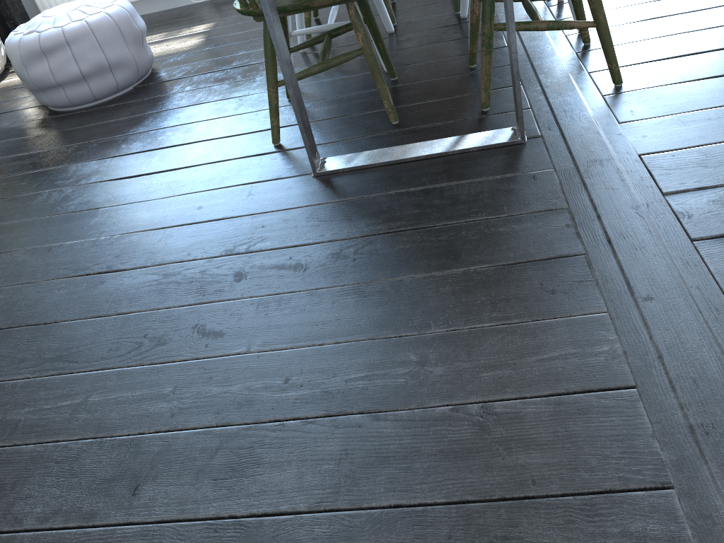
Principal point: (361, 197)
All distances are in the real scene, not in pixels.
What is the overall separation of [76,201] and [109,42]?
38.2 inches

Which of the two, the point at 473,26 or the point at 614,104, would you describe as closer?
the point at 614,104

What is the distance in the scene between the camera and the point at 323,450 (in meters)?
1.06

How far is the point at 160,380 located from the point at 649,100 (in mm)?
1480

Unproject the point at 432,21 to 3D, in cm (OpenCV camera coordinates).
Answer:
(31, -77, 273)

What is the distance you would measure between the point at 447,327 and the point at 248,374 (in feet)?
1.33

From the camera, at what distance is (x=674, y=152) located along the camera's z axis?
1.54 metres

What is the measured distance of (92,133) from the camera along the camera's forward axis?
2524 mm

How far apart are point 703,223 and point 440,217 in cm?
57

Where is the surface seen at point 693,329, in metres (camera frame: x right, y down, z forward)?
(0.58, 0.23, 1.08)

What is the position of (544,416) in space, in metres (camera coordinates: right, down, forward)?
(0.30, 0.36, 1.02)

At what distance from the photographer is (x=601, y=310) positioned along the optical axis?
3.85 ft

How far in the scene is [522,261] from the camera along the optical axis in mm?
1334

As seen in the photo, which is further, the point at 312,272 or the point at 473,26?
the point at 473,26

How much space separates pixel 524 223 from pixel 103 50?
208 centimetres

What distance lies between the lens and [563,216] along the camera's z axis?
4.69 feet

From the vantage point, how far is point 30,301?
1613mm

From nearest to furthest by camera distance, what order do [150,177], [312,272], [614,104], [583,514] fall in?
[583,514] < [312,272] < [614,104] < [150,177]

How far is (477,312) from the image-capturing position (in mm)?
1240

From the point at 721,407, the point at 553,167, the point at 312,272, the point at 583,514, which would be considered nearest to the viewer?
the point at 583,514

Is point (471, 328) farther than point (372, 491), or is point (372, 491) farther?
point (471, 328)

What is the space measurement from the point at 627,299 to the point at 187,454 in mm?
859

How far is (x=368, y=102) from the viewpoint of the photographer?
7.16ft
